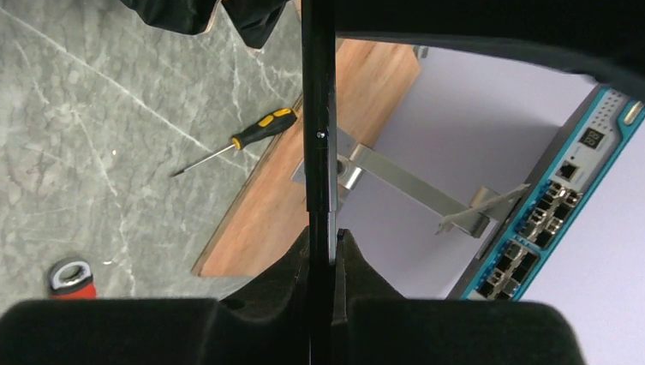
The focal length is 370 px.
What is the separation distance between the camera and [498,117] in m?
0.594

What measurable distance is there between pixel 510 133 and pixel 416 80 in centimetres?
18.4

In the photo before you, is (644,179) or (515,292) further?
(644,179)

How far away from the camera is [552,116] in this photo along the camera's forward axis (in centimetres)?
55.7

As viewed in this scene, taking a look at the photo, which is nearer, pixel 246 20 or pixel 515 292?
pixel 246 20

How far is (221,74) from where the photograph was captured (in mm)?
375

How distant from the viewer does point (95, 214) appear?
0.356 meters

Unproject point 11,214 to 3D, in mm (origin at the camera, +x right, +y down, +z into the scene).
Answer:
(-244, 25, 303)

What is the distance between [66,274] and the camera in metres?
0.363

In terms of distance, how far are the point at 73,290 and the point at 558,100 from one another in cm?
67.4

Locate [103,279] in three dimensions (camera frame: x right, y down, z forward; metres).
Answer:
(-0.231, 0.103, 0.400)

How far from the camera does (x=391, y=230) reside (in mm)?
694

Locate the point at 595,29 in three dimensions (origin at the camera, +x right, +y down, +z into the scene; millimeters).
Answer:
(57, -32, 74)

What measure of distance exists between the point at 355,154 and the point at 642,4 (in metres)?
0.458

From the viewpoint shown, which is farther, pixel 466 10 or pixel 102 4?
pixel 102 4

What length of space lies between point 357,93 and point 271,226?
0.235m

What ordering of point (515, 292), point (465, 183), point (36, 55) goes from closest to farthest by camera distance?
1. point (36, 55)
2. point (515, 292)
3. point (465, 183)

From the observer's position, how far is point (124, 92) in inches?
12.46

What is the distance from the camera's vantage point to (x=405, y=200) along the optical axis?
681 mm

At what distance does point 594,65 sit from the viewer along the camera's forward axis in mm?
79

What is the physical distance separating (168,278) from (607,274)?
2.059ft

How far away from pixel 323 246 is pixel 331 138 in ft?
0.098

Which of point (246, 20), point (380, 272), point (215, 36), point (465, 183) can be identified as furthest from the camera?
point (380, 272)
